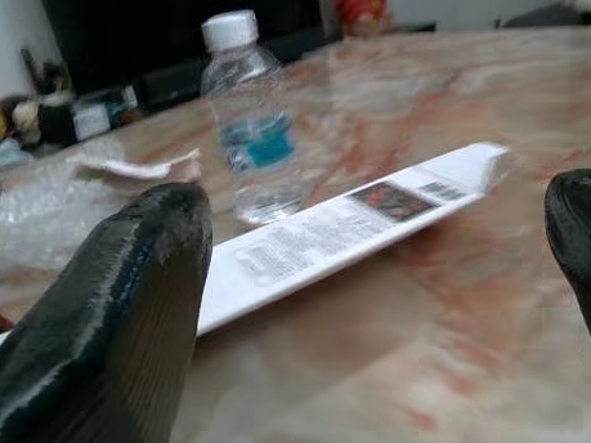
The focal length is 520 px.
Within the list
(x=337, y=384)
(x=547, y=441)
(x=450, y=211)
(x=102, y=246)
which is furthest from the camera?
(x=450, y=211)

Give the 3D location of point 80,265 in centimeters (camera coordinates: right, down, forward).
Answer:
(-2.7, 0.6, 6.8)

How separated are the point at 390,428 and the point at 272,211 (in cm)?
19.5

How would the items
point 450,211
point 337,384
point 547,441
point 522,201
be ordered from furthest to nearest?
point 522,201 → point 450,211 → point 337,384 → point 547,441

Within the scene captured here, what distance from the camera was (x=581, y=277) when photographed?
0.083m

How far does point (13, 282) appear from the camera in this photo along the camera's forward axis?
1.154 ft

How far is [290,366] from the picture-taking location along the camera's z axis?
23.5 centimetres

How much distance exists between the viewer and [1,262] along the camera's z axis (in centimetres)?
36.8

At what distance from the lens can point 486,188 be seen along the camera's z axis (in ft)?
0.896

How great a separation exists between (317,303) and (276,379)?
5.3 centimetres

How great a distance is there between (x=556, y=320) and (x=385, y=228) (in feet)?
0.288

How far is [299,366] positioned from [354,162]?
0.798ft

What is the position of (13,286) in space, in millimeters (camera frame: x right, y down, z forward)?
(-179, 42, 347)

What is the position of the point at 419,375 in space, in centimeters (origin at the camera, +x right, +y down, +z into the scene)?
(5.1, 6.4, 21.2)

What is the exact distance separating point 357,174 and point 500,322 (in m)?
0.211

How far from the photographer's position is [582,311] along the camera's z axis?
86 mm

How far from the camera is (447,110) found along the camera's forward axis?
52.5cm

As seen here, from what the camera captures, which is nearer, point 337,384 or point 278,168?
point 337,384

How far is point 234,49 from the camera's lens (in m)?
0.327

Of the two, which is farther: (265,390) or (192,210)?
(265,390)

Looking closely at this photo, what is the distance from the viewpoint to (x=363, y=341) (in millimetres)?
238

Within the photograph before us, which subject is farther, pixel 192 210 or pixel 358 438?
pixel 358 438

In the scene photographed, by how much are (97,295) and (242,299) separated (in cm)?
16.4
